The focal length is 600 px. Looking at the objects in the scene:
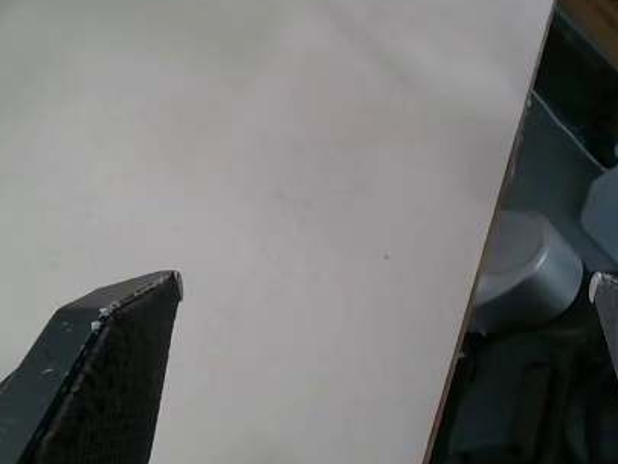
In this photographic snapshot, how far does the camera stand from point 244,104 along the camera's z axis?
0.584 feet

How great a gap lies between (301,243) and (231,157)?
3.1 centimetres

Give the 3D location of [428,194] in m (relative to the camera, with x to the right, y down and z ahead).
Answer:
(0.039, -0.012, 0.196)

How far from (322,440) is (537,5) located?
23.4cm

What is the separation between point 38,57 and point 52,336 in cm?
10.8

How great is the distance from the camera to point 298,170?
0.177 meters

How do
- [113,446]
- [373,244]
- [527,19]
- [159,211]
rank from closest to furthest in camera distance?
[113,446]
[159,211]
[373,244]
[527,19]

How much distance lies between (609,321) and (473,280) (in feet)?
0.295

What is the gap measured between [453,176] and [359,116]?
0.039m

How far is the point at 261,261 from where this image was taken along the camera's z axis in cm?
15.9

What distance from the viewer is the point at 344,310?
0.537 feet

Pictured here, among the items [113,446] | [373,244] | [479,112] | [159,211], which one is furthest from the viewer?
[479,112]

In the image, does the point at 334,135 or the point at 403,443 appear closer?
the point at 403,443

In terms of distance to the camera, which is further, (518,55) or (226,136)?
(518,55)

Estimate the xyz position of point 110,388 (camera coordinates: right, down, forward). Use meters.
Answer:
(-0.024, 0.019, 0.072)

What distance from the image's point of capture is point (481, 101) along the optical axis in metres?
0.230

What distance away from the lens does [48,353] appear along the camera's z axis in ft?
0.225

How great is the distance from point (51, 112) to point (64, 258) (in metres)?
0.039

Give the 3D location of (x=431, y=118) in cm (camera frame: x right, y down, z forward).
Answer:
(4.3, -4.0, 21.3)

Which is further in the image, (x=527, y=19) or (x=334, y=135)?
(x=527, y=19)

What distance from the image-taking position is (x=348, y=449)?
147mm

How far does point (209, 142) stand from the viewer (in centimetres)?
16.7

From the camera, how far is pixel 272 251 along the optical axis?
6.36 inches
